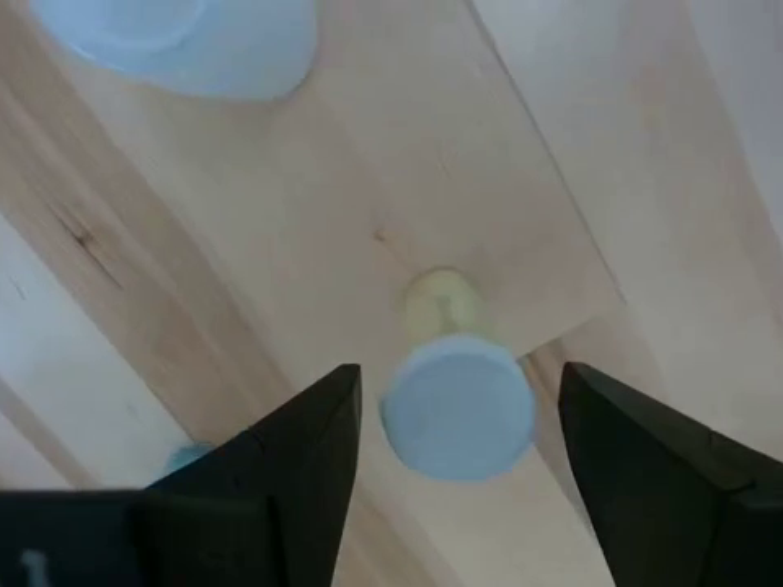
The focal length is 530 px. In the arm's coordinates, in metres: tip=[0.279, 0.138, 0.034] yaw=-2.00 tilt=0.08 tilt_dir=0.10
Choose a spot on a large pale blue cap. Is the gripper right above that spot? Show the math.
Large pale blue cap: pixel (460, 398)
Where the gripper would land: (463, 391)
Error right in the picture ≈ -0.002 m
Error up in the picture ≈ 0.006 m
Picture right, in the arm's axes = (cos(yaw), sin(yaw)) = (cos(-2.00), sin(-2.00)) = (-0.416, -0.909)
Picture up, in the arm's axes = (-sin(yaw), cos(yaw)) = (0.909, -0.416)
Move = error right · picture right + error up · picture up = -0.002 · (-0.416, -0.909) + 0.006 · (0.909, -0.416) = (0.006, -0.001) m
Goal = tip + move = (0.279, 0.138) + (0.006, -0.001) = (0.285, 0.137) m
Distance to move = √(0.006² + (-0.001)²) = 0.006 m
Lined up (within 0.02 m)? 0.006 < 0.02, so yes
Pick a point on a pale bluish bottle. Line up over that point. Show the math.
Pale bluish bottle: pixel (229, 49)
Where the gripper would land: (463, 391)
Error right in the picture ≈ -0.040 m
Error up in the picture ≈ 0.063 m
Picture right, in the arm's axes = (cos(yaw), sin(yaw)) = (cos(-2.00), sin(-2.00)) = (-0.416, -0.909)
Picture up, in the arm's axes = (-sin(yaw), cos(yaw)) = (0.909, -0.416)
Move = error right · picture right + error up · picture up = -0.040 · (-0.416, -0.909) + 0.063 · (0.909, -0.416) = (0.074, 0.010) m
Goal = tip + move = (0.279, 0.138) + (0.074, 0.010) = (0.353, 0.148) m
Distance to move = √(0.074² + 0.010²) = 0.075 m
Lined up before the move (within 0.02 m)? 0.075 ≥ 0.02, so no
